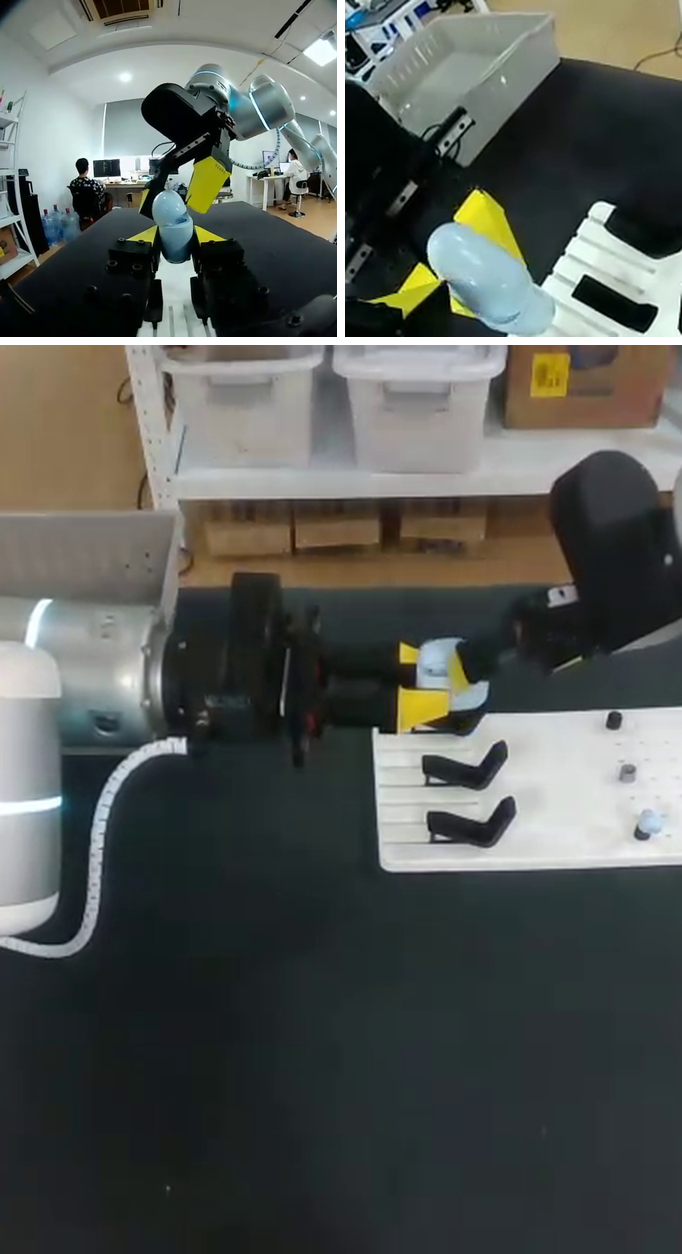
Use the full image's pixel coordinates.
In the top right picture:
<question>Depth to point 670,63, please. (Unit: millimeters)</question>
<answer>1422 mm.</answer>
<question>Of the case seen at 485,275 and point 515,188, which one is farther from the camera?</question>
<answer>Point 515,188.</answer>
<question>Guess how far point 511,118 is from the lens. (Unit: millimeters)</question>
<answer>424 mm.</answer>
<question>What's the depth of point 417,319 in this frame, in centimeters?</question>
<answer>8.4 cm.</answer>
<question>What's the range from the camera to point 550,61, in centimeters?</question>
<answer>44.2 cm.</answer>
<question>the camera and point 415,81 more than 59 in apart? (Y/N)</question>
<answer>N.</answer>
